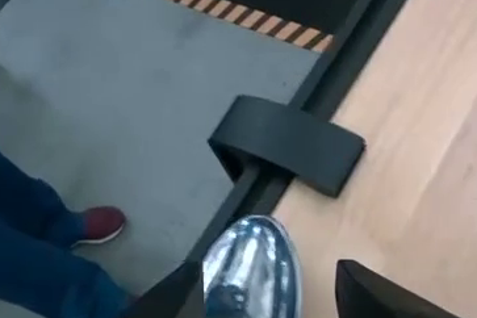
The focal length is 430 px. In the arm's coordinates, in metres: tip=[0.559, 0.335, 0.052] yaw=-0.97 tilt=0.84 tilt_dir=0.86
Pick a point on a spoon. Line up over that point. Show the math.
Spoon: pixel (251, 301)
Spot straight below the gripper: (281, 294)
Offset right in the image ≈ -0.008 m
Offset up in the image ≈ -0.002 m
Image right, in the arm's axes = (cos(yaw), sin(yaw)) = (cos(-0.97), sin(-0.97)) = (0.565, -0.825)
Image up, in the arm's axes = (-sin(yaw), cos(yaw)) = (0.825, 0.565)
Move = offset right · image right + offset up · image up = -0.008 · (0.565, -0.825) + (-0.002) · (0.825, 0.565) = (-0.006, 0.005) m
Target = tip + move = (0.559, 0.335) + (-0.006, 0.005) = (0.553, 0.340) m
Length of the move = √((-0.006)² + 0.005²) = 0.008 m
Lined up before moving (within 0.02 m)? 0.008 < 0.02, so yes
